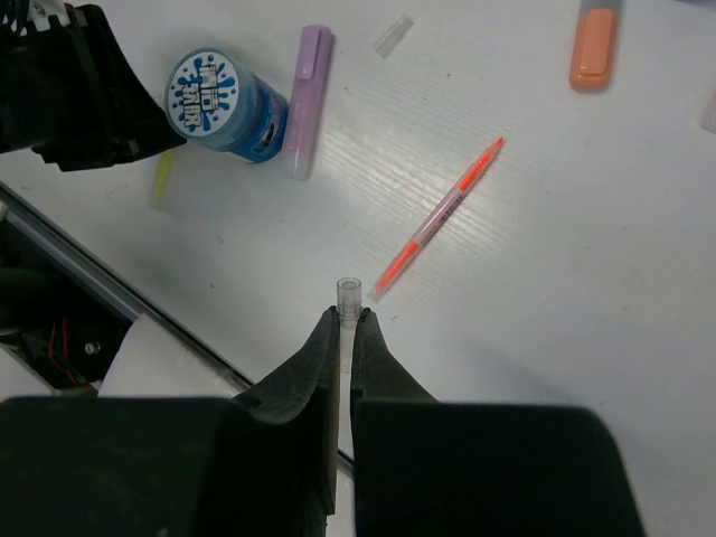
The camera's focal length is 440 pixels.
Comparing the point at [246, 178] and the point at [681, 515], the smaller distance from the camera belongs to the point at [681, 515].
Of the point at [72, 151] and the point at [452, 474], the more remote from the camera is the point at [72, 151].
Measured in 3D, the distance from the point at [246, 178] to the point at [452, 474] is 35.9 centimeters.
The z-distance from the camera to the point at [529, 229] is 29.4 centimeters.
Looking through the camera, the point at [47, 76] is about 25.4 centimeters away.
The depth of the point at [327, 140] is 34.1 centimeters.
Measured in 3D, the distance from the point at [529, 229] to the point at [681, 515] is 19.6 centimeters.
